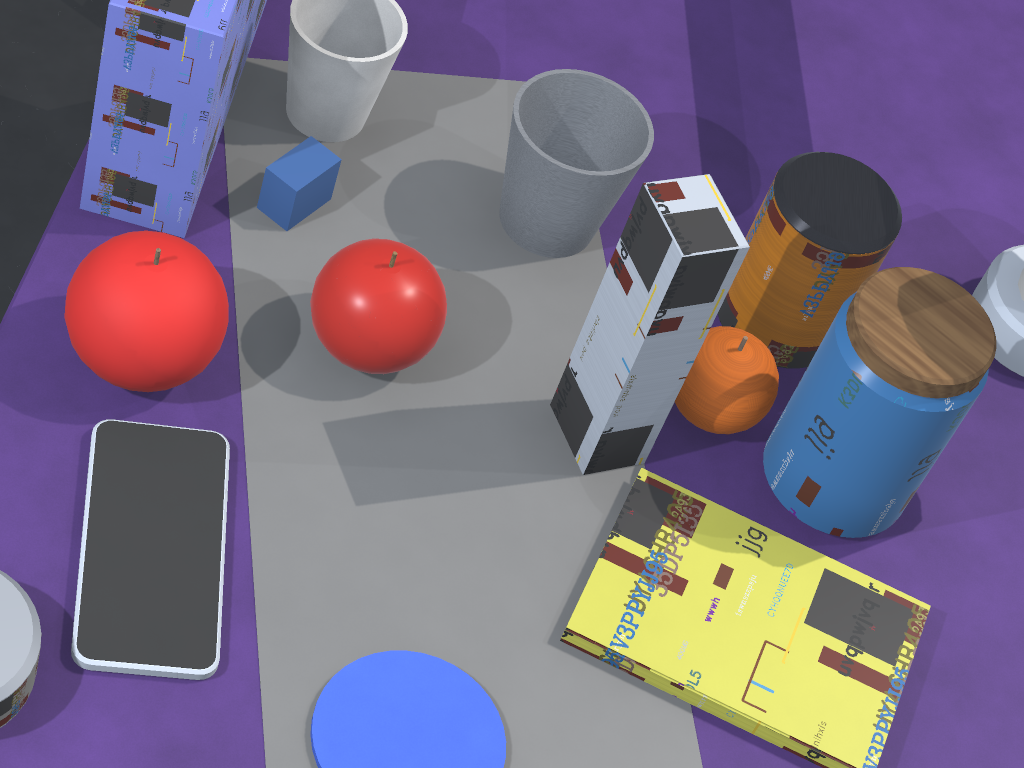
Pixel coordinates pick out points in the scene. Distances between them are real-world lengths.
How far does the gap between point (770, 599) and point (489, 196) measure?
11.97 inches

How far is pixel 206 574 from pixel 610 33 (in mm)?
503

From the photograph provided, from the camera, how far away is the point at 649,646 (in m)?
1.157

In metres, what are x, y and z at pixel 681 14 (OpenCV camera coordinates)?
(0.110, -0.239, 1.482)

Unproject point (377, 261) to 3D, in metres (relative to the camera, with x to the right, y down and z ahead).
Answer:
(-0.070, -0.064, 1.198)

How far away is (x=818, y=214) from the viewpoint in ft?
4.059

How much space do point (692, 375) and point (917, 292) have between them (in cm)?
13.4

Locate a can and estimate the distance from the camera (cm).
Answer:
[810,252], 123.6 cm

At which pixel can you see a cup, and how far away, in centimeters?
(336, 81), 128.6 centimeters

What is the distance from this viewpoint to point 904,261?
139.1 cm

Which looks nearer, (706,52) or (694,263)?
(694,263)

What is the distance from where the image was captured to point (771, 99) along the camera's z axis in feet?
4.764

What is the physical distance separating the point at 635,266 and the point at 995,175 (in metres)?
0.414

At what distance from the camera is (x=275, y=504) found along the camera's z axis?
3.838 feet

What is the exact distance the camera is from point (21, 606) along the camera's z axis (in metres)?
1.059

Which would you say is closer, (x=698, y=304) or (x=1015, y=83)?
(x=698, y=304)

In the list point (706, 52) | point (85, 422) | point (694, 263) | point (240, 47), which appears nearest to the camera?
point (694, 263)

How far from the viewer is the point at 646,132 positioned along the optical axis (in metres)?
1.285

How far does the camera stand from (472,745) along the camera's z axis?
110.6cm
